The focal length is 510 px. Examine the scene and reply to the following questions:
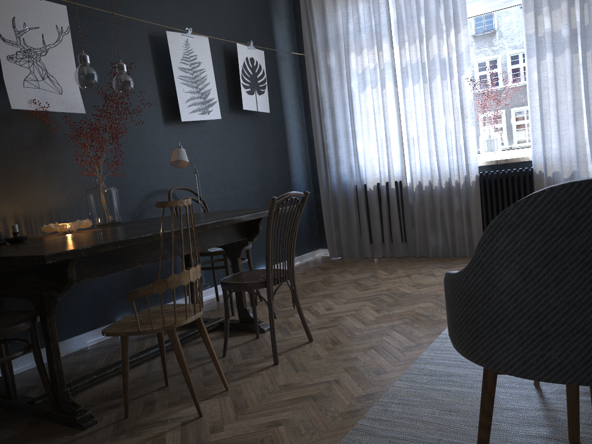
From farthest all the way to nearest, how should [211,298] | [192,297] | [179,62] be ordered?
[211,298], [179,62], [192,297]

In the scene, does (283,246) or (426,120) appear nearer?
(283,246)

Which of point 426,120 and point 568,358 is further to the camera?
point 426,120

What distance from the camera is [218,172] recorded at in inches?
170

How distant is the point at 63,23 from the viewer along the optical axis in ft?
10.0

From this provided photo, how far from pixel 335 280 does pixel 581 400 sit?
2.58 meters

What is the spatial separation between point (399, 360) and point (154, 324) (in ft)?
3.64

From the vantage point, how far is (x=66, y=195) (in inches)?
123

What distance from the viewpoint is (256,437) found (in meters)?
1.79

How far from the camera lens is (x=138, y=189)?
360 centimetres

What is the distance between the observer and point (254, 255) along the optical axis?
4.68m

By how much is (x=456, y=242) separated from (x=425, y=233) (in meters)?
0.31

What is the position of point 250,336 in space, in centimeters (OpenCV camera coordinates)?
(-27, 62, 299)

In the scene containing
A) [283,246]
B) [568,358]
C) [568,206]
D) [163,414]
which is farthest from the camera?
[283,246]

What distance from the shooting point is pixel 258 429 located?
1844 mm

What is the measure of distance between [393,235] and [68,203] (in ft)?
9.74

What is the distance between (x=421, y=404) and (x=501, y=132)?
3.51 m

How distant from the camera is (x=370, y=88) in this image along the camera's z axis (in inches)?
194

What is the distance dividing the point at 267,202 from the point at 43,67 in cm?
238

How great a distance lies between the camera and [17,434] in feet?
6.68

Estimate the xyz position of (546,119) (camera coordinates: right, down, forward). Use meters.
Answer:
(2.00, -0.88, 4.10)

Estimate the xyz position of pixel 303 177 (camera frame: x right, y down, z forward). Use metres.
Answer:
(0.08, -0.56, 5.46)

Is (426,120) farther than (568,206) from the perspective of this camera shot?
Yes
